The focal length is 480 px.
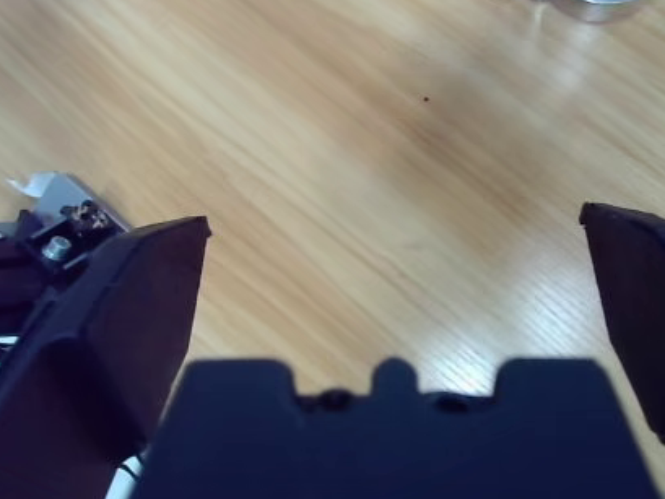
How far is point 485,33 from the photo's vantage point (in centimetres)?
28.0

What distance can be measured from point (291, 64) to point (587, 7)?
181 mm

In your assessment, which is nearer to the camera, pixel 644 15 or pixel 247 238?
pixel 644 15

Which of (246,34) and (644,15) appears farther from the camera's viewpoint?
(246,34)

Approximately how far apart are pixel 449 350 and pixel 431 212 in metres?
0.088

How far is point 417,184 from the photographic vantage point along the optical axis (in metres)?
0.299

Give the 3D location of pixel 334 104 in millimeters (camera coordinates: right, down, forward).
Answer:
(1, -94, 314)

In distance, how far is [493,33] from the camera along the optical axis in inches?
10.95

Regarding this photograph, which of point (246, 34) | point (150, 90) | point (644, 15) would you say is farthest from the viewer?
point (150, 90)

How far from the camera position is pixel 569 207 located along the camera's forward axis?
27.1 cm

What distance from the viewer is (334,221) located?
31.8 cm

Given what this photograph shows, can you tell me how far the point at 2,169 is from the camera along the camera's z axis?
0.404 m

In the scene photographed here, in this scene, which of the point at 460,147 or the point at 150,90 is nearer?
the point at 460,147

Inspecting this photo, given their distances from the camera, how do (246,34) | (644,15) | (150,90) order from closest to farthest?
(644,15) < (246,34) < (150,90)

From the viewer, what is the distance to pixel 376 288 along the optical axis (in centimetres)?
31.2

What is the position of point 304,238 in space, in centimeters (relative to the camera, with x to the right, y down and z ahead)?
(-1.8, -0.8, 32.6)

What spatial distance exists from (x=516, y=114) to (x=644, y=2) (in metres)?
0.087

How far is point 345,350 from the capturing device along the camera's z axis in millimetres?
322

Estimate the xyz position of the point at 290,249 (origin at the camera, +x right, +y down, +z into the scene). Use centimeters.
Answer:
(-2.8, 0.0, 33.0)

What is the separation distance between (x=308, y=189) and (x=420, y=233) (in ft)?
0.263

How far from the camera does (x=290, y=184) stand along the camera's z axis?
1.072ft

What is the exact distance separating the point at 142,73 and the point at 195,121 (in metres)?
0.054

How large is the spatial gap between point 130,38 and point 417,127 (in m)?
0.216
